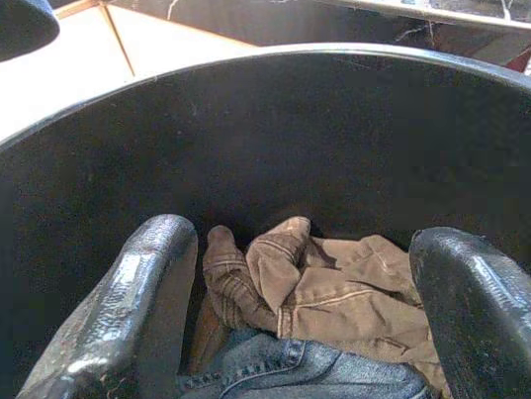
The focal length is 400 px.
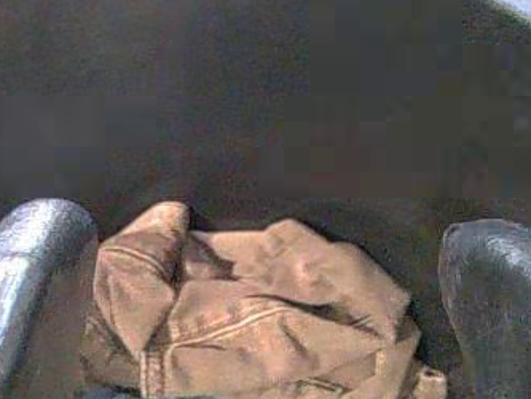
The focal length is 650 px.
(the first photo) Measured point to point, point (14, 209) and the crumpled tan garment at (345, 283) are 8.2 inches apart.
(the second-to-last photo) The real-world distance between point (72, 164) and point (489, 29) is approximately 15.4 inches.
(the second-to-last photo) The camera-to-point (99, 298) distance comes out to 2.6 inches.
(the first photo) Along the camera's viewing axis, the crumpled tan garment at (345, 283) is 10.9 inches out.
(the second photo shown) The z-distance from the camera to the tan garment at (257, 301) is 11.1 inches.
